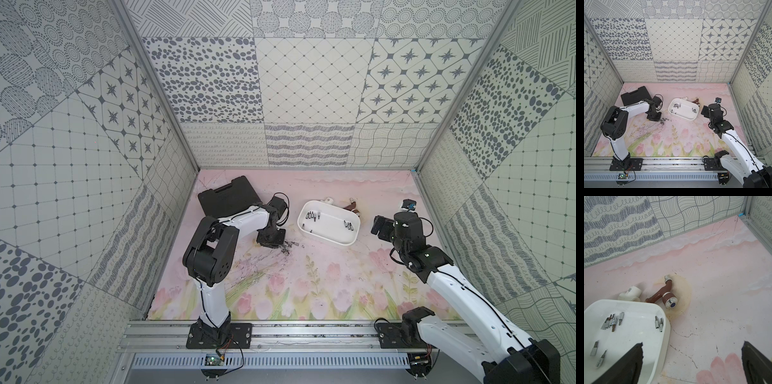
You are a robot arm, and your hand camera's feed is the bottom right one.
Operator: The white pipe elbow near <631, 294> is how far from the camera?
A) 164 mm
B) 320 mm
Robot: B) 320 mm
Operator: What is the depth gap between the gripper fingertips and the brown tap near <667, 295>, along the approach direction only?
A) 47 mm
B) 94 mm
C) 191 mm
Robot: C) 191 mm
Operator: What's the horizontal offset of the brown tap near <667, 295> from the tool tip in this view?
A) right 67 mm
B) left 67 mm
Robot: B) left 67 mm
Operator: Should the TCP slide left or right to align with the white pipe elbow near <631, 294>?
A) left
B) right
Robot: A) left
